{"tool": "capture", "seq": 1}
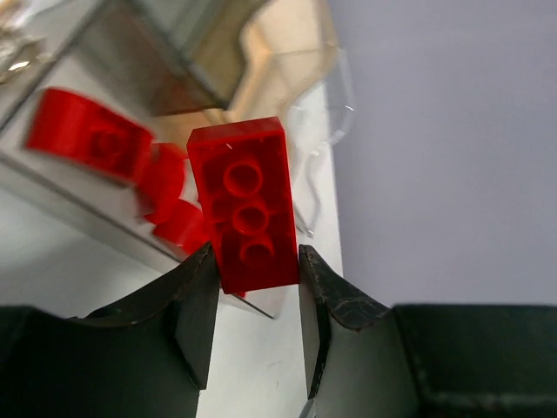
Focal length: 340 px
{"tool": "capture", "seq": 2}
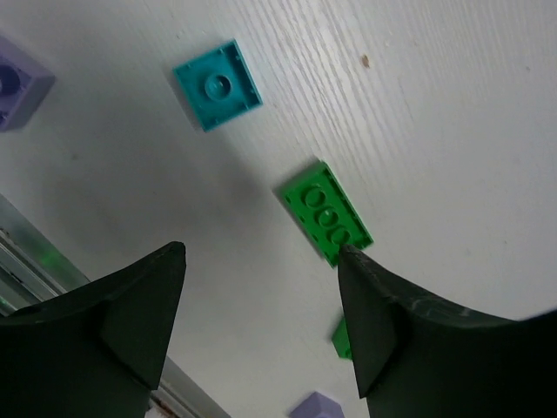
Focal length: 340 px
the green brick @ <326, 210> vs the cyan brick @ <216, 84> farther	green brick
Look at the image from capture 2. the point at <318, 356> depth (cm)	26.7
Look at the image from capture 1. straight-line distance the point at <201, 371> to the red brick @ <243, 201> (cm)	5.8
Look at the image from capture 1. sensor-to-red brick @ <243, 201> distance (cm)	12.1
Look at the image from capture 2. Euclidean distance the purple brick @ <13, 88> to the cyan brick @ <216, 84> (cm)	9.1
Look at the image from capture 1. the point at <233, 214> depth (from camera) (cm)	12.3
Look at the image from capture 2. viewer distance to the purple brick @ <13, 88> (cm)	15.3
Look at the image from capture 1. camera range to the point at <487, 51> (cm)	40.6
